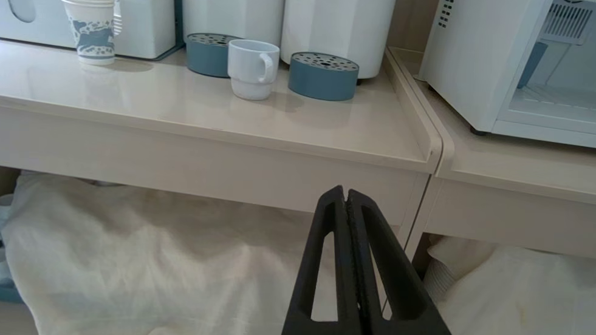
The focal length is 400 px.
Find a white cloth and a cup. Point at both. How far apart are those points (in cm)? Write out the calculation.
White cloth: pixel (155, 270), depth ≈ 76.8 cm
Cup: pixel (253, 54), depth ≈ 56.2 cm
Difference in the image plane ≈ 39.5 cm
Depth difference = 76.8 - 56.2 = 20.6 cm
Distance = sqrt(difference in the image plane^2 + depth difference^2) = sqrt(39.5^2 + 20.6^2) = 44.5 cm
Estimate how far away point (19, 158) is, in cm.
54.0
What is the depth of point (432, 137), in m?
0.50
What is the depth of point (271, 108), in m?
0.59
